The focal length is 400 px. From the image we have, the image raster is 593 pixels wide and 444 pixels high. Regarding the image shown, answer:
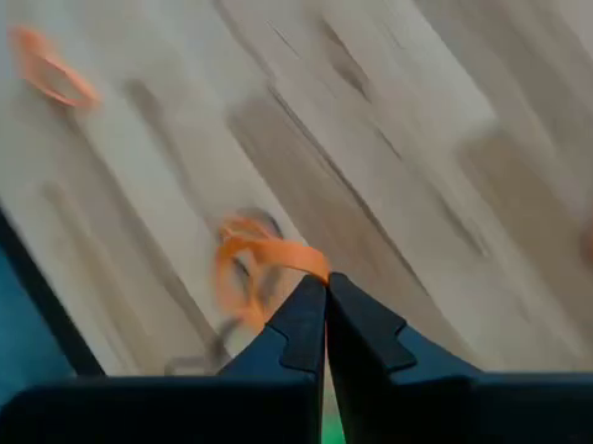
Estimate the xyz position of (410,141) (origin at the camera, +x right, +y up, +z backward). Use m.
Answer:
(0.067, 0.047, -0.235)

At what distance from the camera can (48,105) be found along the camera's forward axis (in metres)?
0.289

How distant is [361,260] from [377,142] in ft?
0.236

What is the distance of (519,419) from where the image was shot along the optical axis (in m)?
0.035

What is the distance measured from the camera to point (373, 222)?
24.2cm

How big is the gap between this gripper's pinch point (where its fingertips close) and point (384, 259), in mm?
140

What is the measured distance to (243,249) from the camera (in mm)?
256

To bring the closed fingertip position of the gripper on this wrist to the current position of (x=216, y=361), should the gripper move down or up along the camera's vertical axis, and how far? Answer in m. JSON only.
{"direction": "down", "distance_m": 0.077}

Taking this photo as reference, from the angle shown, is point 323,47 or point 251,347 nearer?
point 251,347

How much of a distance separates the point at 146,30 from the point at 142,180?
10.1 cm

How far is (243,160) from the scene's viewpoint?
0.258 metres

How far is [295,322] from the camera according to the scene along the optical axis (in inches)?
2.93

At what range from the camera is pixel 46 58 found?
286 mm

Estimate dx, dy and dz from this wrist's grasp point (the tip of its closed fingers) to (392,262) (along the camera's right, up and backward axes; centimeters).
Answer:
(4.8, -0.6, -13.2)

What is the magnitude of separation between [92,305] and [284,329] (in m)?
0.269

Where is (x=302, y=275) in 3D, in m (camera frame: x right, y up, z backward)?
(0.003, -0.034, -0.252)

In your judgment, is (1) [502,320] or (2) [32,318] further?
(2) [32,318]

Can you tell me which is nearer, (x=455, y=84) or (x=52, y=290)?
(x=455, y=84)

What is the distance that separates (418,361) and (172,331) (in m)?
0.247

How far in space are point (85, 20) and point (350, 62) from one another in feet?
0.623

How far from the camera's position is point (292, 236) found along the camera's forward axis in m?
0.254

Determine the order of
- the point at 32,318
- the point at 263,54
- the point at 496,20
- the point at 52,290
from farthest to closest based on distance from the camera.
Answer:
the point at 32,318 > the point at 52,290 > the point at 263,54 > the point at 496,20

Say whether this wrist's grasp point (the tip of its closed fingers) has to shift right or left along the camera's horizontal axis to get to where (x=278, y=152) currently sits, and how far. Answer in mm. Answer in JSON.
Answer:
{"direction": "left", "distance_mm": 20}

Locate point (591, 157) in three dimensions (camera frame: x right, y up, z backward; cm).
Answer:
(15.7, 3.5, -21.5)

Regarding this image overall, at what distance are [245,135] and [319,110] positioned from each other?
0.050 m

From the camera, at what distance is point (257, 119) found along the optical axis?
25.4 cm

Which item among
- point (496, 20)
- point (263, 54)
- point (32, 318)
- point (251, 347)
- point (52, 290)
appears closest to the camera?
point (251, 347)
